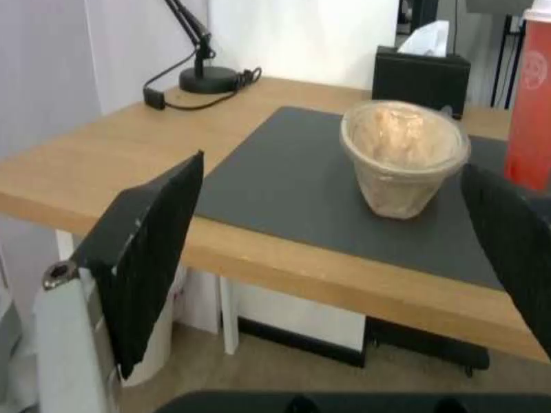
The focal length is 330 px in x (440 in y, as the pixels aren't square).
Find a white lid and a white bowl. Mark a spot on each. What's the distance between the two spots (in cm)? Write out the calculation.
White lid: pixel (547, 9), depth ≈ 40.5 cm
White bowl: pixel (403, 147), depth ≈ 47.3 cm
Difference in the image plane ≈ 20.1 cm
Depth difference = 47.3 − 40.5 = 6.8 cm
Distance = √(difference in the image plane² + depth difference²) = √(20.1² + 6.8²) = 21.2 cm
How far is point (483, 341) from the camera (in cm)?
27.6
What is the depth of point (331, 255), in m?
0.33
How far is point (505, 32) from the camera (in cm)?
254.9
